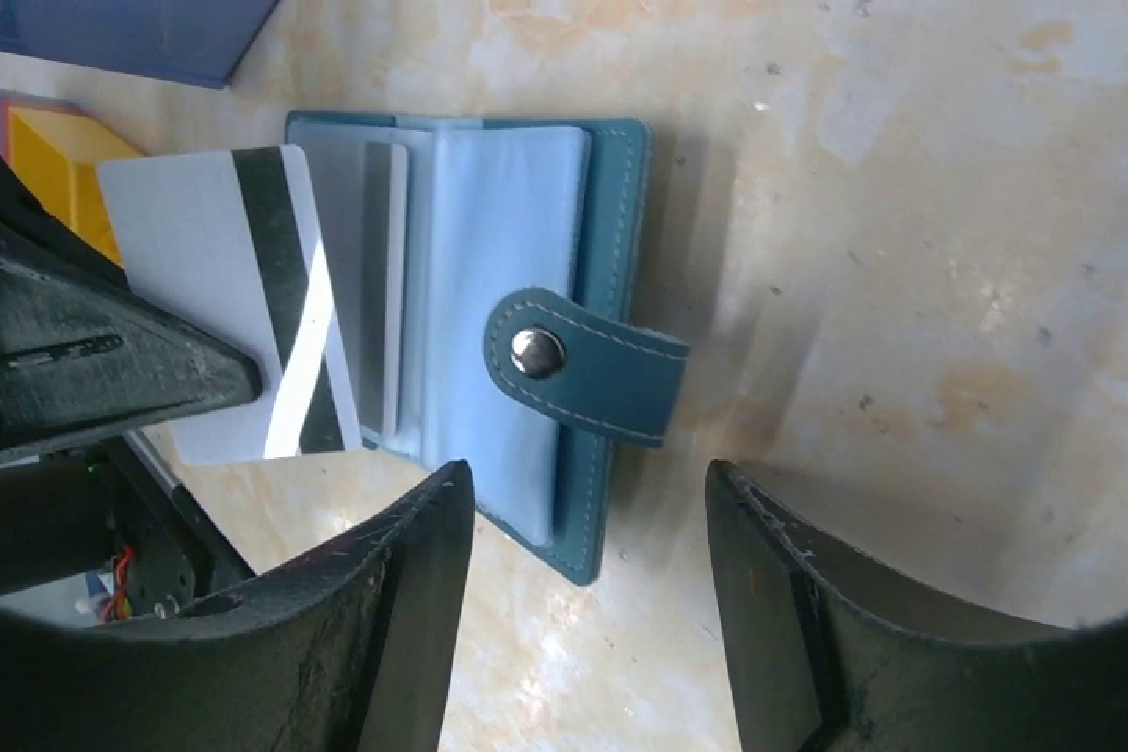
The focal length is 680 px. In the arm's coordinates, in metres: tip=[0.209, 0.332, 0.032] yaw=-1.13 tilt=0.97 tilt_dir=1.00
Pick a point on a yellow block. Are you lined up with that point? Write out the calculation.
Yellow block: at (61, 141)
Where the gripper would land if it went straight down: (591, 473)
Gap right in the picture ~ -0.267 m
Gap up in the picture ~ 0.106 m
Picture right, in the arm's axes = (cos(yaw), sin(yaw)) = (cos(-1.13), sin(-1.13)) = (0.427, -0.904)
Picture up, in the arm's axes = (-sin(yaw), cos(yaw)) = (0.904, 0.427)
Move = gap right * picture right + gap up * picture up = -0.267 * (0.427, -0.904) + 0.106 * (0.904, 0.427) = (-0.018, 0.287) m
Target = tip + move = (0.209, 0.332) + (-0.018, 0.287) = (0.191, 0.619) m
Distance to move = sqrt((-0.018)**2 + 0.287**2) = 0.288 m
Lined up (within 0.02 m)? 0.288 >= 0.02, so no
